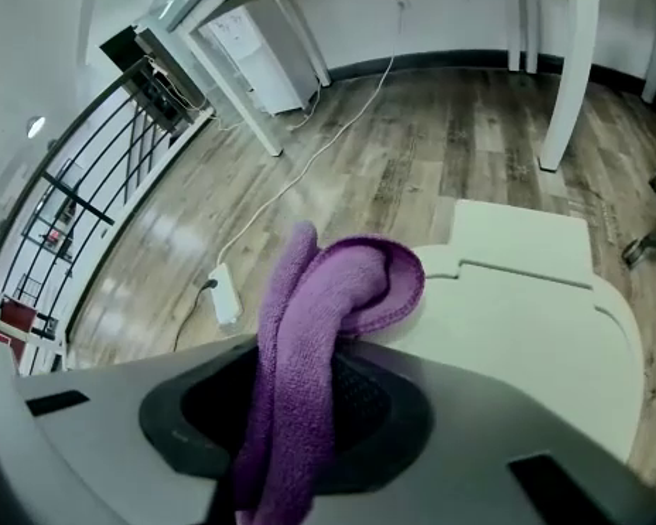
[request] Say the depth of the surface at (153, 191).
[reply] 155.5 centimeters
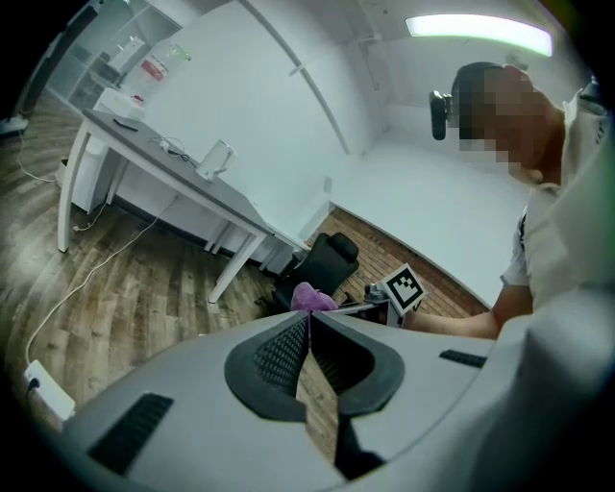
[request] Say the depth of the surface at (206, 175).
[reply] 74.2 centimeters
